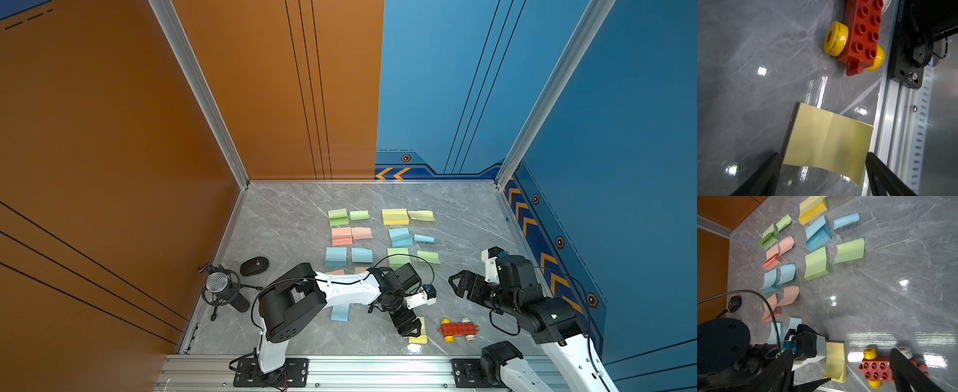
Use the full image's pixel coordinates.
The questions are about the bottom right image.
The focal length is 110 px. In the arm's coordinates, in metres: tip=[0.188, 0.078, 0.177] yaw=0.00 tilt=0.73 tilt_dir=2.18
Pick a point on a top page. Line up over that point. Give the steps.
Top page: pixel (834, 372)
Spot straight below the gripper: (876, 324)
Offset right in the image ≈ -0.094 m
Offset up in the image ≈ -0.108 m
Image right, in the arm's axes = (cos(yaw), sin(yaw)) = (cos(0.00), sin(0.00)) = (1.000, 0.000)
Image up, in the arm's axes = (-sin(yaw), cos(yaw)) = (0.000, 1.000)
Move = offset right × image right + offset up × image up = -0.094 × (1.000, 0.000) + (-0.108) × (0.000, 1.000) = (-0.094, -0.108) m
Target = tip + move = (0.188, 0.078) + (-0.094, -0.108) = (0.094, -0.030) m
Length of the move = √((-0.094)² + (-0.108)²) = 0.143 m
Lined up before moving (within 0.02 m)? 0.143 ≥ 0.02, so no
